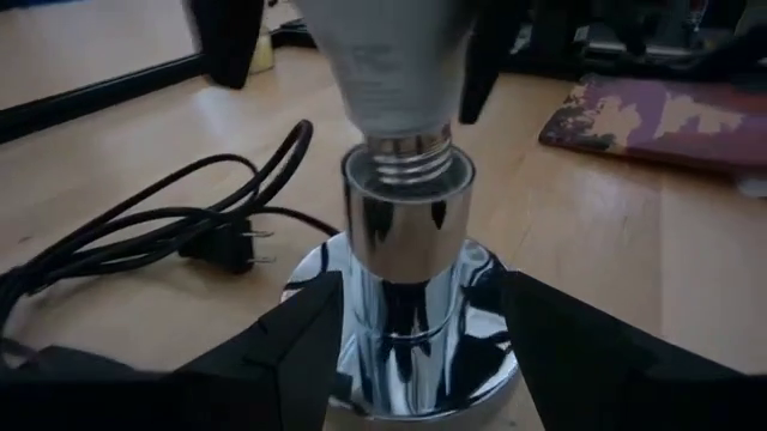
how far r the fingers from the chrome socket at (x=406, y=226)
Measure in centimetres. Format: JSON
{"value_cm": 1.8}
